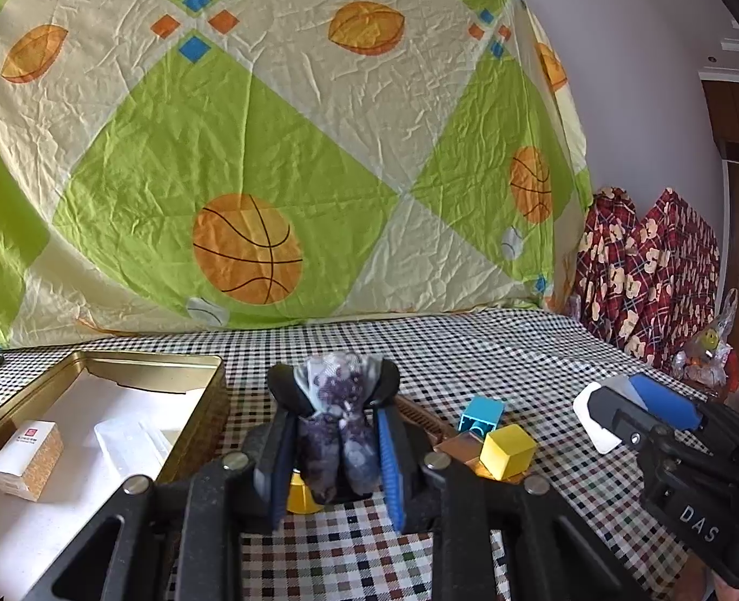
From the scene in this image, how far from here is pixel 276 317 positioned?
0.478 meters

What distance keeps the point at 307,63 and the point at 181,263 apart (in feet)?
1.118

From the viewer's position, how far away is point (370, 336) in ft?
1.597

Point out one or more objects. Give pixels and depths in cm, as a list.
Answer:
- hanging sheet (249, 134): 38.4 cm
- tin box (140, 364): 27.6 cm
- yellow cube (508, 450): 19.0 cm

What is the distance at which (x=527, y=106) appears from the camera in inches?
21.74

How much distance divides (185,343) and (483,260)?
51.8 centimetres

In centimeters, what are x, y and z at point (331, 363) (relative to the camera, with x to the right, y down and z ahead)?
(-1.2, 2.1, 10.8)

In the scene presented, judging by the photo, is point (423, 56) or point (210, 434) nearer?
point (210, 434)

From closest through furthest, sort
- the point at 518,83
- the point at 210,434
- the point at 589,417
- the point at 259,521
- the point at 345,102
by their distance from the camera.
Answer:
the point at 259,521
the point at 589,417
the point at 210,434
the point at 345,102
the point at 518,83

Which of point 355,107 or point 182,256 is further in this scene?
point 355,107

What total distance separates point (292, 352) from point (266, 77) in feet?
1.267

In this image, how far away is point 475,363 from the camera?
41.6 centimetres

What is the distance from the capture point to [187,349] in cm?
39.8

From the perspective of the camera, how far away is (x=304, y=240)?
453 mm

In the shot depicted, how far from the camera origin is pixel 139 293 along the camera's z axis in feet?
1.296

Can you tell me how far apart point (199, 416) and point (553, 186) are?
0.767 metres

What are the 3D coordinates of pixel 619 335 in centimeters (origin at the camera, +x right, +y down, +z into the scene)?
(64.7, 8.1, 67.0)

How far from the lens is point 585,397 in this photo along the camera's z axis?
0.140 meters
